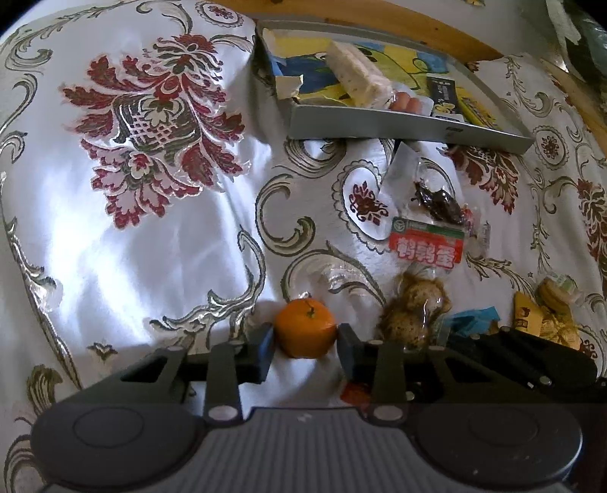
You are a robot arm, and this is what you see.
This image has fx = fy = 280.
distance from camera to the mandarin near column 305, row 328? -> 14.0 centimetres
Check whether the distance from the camera to the point at column 348, row 47 exceeds 40 centimetres. -> No
In three-dimensional space, how far apart are the mandarin near column 305, row 328 and the point at column 323, row 352? -> 1.7 centimetres
Based on this photo, what's the distance between the point at column 193, row 88 and the point at column 425, row 175? -> 21.2 centimetres
